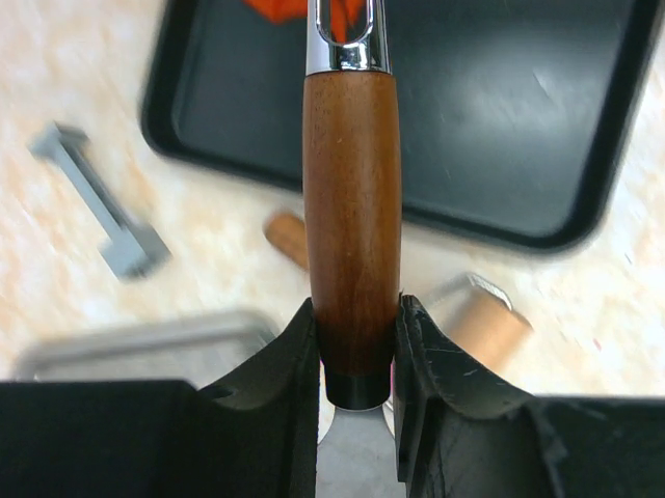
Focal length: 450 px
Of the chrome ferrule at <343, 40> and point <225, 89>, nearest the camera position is the chrome ferrule at <343, 40>.
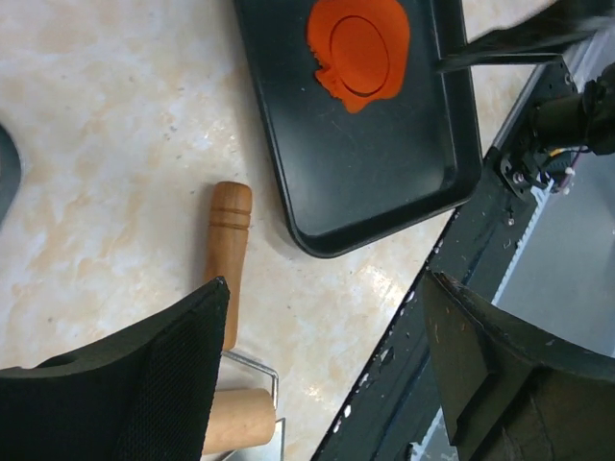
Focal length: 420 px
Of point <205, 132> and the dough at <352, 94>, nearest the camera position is point <205, 132>.
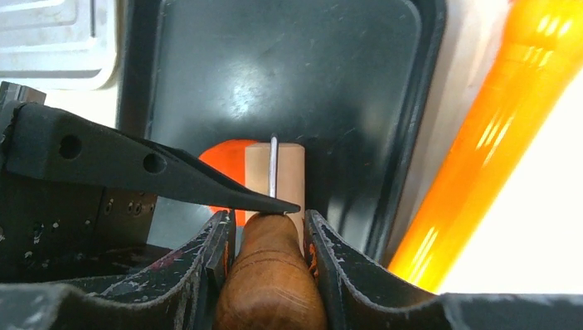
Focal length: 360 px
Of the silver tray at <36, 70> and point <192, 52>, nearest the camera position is point <192, 52>.
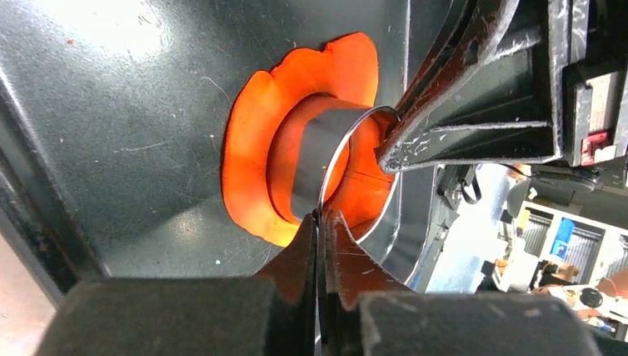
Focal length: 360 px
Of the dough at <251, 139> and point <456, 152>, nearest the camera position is the dough at <251, 139>.
